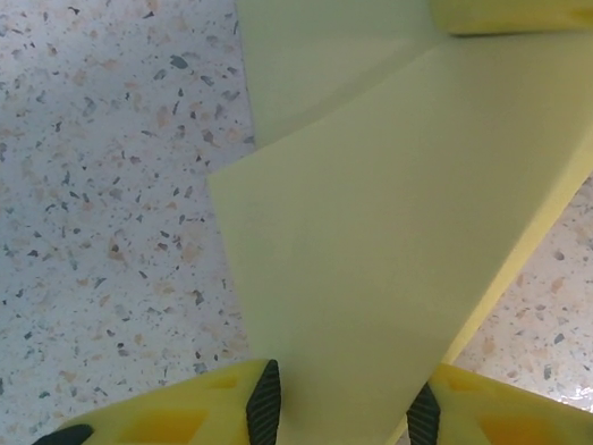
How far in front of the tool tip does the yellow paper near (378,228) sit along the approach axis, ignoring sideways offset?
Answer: Approximately 14 mm.
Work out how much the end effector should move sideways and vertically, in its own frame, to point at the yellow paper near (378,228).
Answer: Right by 7 mm and up by 29 mm.
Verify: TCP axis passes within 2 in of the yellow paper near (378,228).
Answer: Yes.
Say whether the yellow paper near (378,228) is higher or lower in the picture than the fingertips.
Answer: Higher.
